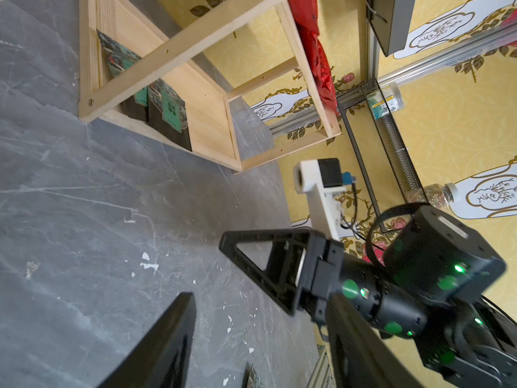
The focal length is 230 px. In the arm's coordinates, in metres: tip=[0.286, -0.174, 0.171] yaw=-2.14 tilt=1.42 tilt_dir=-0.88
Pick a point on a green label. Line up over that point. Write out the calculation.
Green label: at (169, 105)
Spot straight below the gripper: (27, 343)
Offset right in the picture ≈ 0.003 m
Offset up in the picture ≈ 0.253 m
Picture right, in the arm's axes = (cos(yaw), sin(yaw)) = (cos(-2.14), sin(-2.14)) = (-0.539, -0.842)
Picture up, in the arm's axes = (-sin(yaw), cos(yaw)) = (0.842, -0.539)
Move = offset right · picture right + offset up · picture up = 0.003 · (-0.539, -0.842) + 0.253 · (0.842, -0.539) = (0.211, -0.139) m
New position = tip + move = (0.286, -0.174) + (0.211, -0.139) = (0.497, -0.313) m
Length of the move = √(0.211² + (-0.139)²) = 0.253 m
Lined up before moving (within 0.02 m)? 0.253 ≥ 0.02, so no
